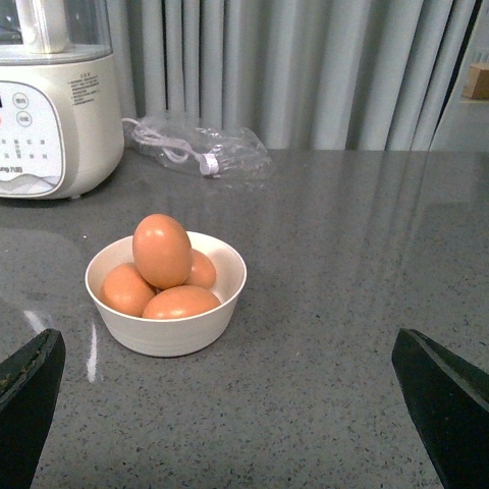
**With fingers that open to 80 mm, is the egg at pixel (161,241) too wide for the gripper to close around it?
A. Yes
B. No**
B. No

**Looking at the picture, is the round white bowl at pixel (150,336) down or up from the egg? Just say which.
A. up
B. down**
B. down

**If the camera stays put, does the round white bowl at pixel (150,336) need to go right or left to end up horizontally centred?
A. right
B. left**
A. right

